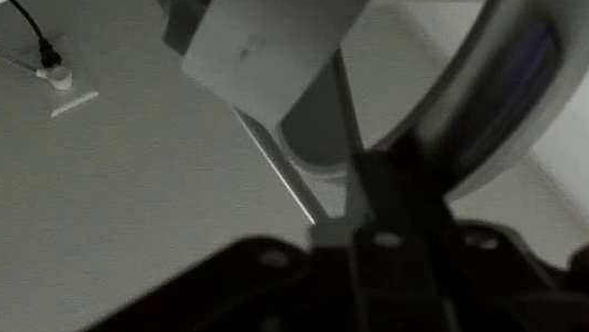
Seen from the camera, of pixel column 543, row 56 and pixel column 204, row 195 the further one is pixel column 204, row 195.
Of pixel column 55, row 126 and pixel column 377, row 288, the one farther from the camera is pixel column 55, row 126.
Between pixel column 215, row 138 and pixel column 478, row 159, the one that comes first in depth is pixel column 478, row 159.
Pixel column 204, row 195 lies at a distance from pixel column 55, row 126 of about 8.8 inches.
Relative to the camera, pixel column 69, row 37 sits at a depth of 43.4 inches.
